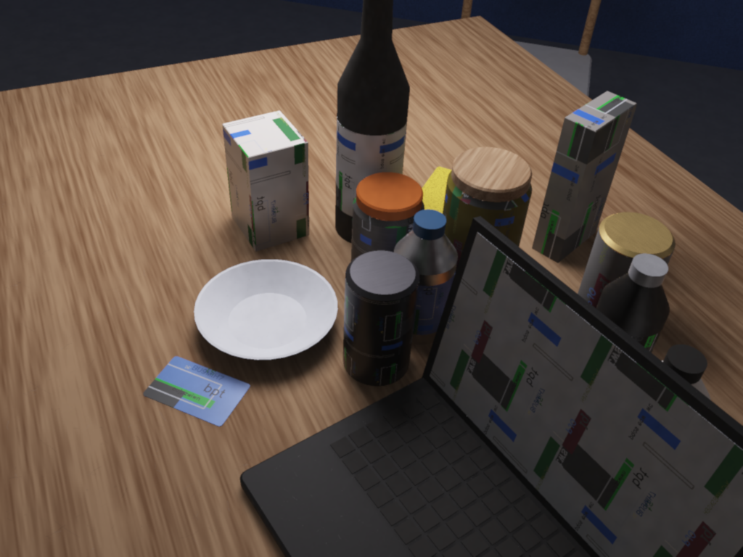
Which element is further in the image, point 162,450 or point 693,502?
point 162,450

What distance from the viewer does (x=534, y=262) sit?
1.843 ft

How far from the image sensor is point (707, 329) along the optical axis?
789 mm

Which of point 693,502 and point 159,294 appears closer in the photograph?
point 693,502

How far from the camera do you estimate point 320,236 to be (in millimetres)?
875

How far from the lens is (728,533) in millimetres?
474

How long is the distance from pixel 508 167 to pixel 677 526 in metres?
0.37

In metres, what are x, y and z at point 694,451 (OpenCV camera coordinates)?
(0.211, 0.113, 0.480)

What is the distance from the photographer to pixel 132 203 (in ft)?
2.97

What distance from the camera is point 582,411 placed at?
0.55m

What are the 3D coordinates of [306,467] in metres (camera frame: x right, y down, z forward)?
(-0.055, 0.161, 0.627)

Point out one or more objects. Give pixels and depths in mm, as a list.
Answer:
- card (196,391): 695 mm
- bottle (431,270): 687 mm

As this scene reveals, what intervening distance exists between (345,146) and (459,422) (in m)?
0.32

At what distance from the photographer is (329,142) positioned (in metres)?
1.03

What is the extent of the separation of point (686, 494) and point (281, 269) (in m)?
0.46

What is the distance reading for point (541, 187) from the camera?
970mm

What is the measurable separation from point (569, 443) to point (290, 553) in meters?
0.23

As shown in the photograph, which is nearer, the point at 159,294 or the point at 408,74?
the point at 159,294
